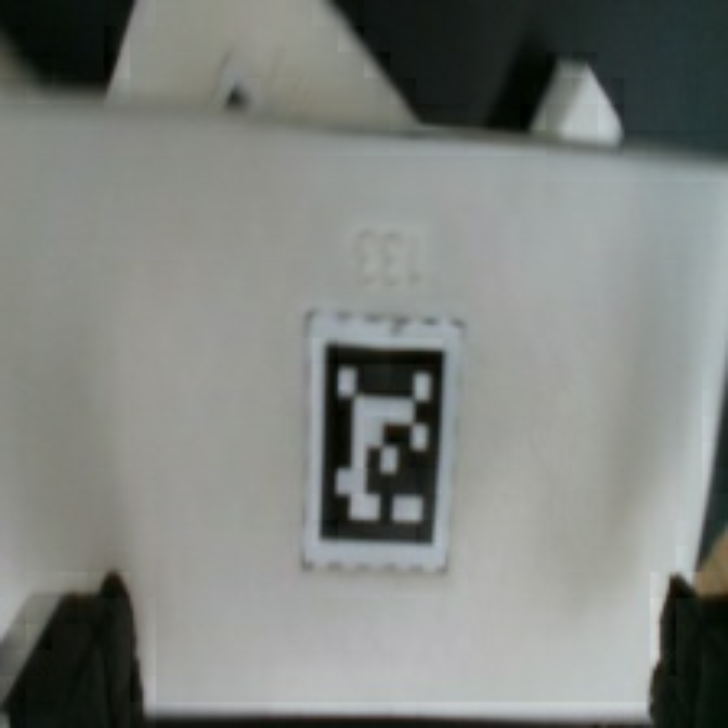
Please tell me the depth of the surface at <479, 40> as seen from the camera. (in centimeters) Roughly 23.7 cm
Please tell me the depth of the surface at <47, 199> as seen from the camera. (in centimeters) Roughly 7.6 cm
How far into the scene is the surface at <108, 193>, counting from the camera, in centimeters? Roughly 7.6 cm
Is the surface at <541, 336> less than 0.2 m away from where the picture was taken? Yes
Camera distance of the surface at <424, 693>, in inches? Roughly 3.8 in
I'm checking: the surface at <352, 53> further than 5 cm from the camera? Yes
